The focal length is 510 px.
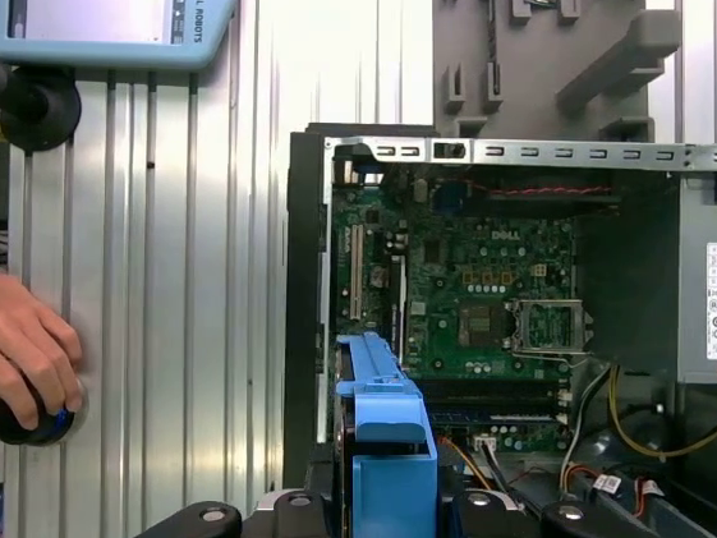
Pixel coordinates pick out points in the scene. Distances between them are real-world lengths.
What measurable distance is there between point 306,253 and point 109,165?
0.294 metres

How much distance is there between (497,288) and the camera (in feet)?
1.558

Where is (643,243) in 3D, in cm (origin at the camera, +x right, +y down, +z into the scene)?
(21.3, -1.9, 38.1)

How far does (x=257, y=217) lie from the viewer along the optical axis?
49.4 cm

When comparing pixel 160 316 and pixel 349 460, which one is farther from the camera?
pixel 160 316

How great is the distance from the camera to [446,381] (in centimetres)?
47.0

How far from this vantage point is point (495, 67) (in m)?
0.468

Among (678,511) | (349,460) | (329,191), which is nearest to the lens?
(349,460)

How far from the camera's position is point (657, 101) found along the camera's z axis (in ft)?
1.660

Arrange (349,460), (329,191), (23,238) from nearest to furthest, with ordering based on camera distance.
(349,460) < (329,191) < (23,238)

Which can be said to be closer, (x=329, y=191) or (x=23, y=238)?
(x=329, y=191)

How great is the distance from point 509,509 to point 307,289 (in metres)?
0.215

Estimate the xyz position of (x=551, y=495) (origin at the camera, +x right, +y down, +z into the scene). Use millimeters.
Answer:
(178, 209, 467)

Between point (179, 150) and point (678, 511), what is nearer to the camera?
point (678, 511)

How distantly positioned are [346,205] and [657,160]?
251 millimetres

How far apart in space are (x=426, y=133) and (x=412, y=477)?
0.868 feet

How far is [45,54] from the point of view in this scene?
462 millimetres

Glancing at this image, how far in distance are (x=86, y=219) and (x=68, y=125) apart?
92 mm

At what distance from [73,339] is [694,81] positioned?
650mm

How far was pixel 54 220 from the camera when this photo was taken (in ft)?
1.600

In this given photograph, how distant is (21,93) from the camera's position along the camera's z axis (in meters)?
0.447

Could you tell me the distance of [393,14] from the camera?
1.639ft

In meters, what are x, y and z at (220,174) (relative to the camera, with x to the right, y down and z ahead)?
(-0.135, -0.092, 0.494)
